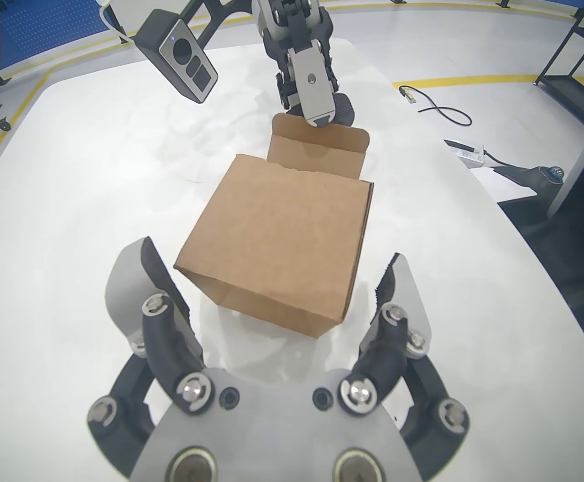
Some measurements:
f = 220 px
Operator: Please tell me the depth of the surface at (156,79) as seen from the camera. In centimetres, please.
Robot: Roughly 34.8 cm from the viewpoint.
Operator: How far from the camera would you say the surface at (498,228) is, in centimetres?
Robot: 19.9 cm or so.
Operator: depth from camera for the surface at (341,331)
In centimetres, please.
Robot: Around 16.0 cm.
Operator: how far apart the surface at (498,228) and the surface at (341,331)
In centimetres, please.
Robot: It comes to 18.8 cm.
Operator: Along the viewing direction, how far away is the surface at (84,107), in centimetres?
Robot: 31.9 cm or so.
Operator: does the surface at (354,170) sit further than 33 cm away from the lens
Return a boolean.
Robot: False
